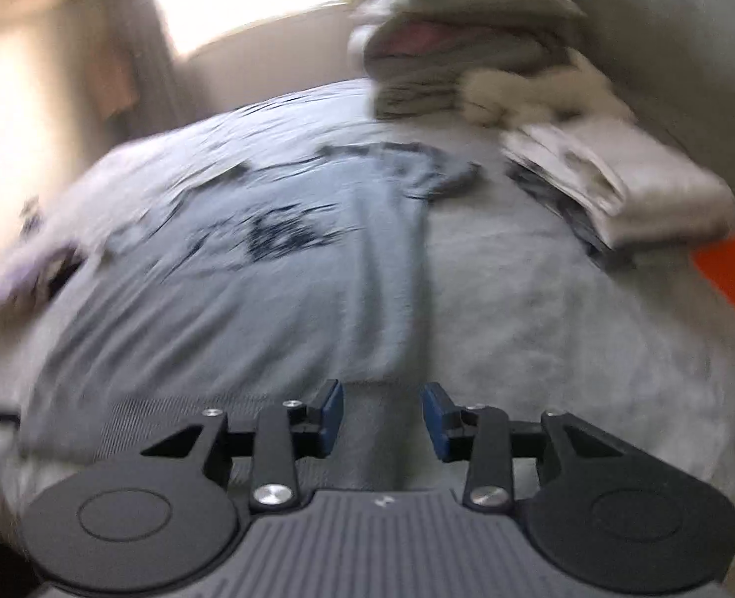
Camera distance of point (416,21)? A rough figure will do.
63cm
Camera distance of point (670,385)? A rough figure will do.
17cm
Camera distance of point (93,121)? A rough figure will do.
194cm
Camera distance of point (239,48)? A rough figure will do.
209cm
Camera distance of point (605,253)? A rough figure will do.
26cm
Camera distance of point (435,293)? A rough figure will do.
29cm
